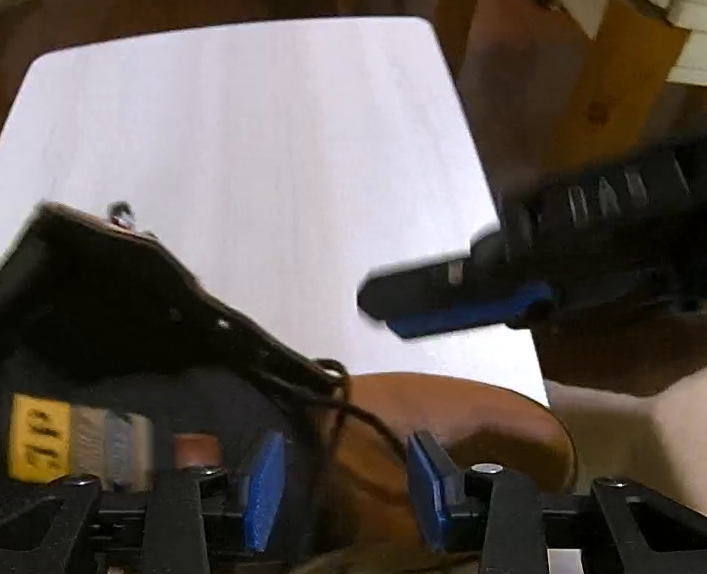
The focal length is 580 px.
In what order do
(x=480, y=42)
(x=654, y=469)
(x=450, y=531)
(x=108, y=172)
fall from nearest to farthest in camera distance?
(x=450, y=531), (x=108, y=172), (x=654, y=469), (x=480, y=42)

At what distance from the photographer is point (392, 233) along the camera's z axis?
0.387 metres

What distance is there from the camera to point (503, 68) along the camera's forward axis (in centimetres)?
155.3

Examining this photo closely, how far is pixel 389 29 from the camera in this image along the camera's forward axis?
51.2 cm

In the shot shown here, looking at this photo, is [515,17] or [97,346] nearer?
[97,346]

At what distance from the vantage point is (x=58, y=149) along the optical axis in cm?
42.5

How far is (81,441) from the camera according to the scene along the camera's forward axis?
153 millimetres

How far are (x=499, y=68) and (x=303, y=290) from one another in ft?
4.652

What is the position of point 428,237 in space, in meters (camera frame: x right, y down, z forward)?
(0.050, -0.033, 0.385)

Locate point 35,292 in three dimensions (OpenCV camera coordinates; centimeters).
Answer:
(-10.5, 0.1, 17.0)

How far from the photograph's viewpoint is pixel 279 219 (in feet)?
1.295

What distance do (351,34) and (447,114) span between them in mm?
135

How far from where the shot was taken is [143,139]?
0.430 m

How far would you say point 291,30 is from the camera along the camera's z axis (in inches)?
19.79

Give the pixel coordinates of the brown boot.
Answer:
(463,413)

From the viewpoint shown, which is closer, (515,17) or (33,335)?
(33,335)

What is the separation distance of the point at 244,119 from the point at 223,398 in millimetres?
300

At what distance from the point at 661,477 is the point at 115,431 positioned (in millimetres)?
573
